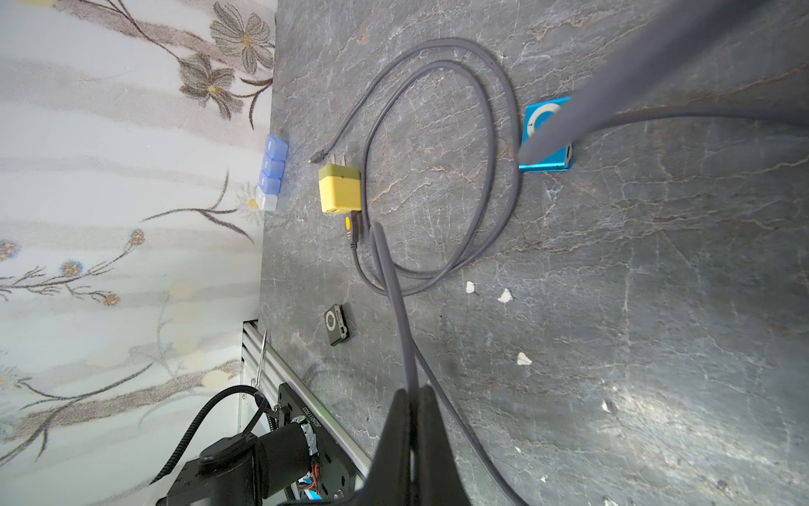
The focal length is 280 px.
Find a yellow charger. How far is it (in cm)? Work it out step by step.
Pixel: (341, 201)
Edge pixels: (339, 165), (340, 213)
Size in pixels = sqrt((340 - 339)**2 + (213 - 165)**2) = 48 px
Real size ~ 5.0 cm
Depth = focal length * real size / size in pixels = 280 * 5.0 / 48 = 29.2 cm
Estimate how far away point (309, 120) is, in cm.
42.1
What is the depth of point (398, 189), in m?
0.28
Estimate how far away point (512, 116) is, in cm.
20.1
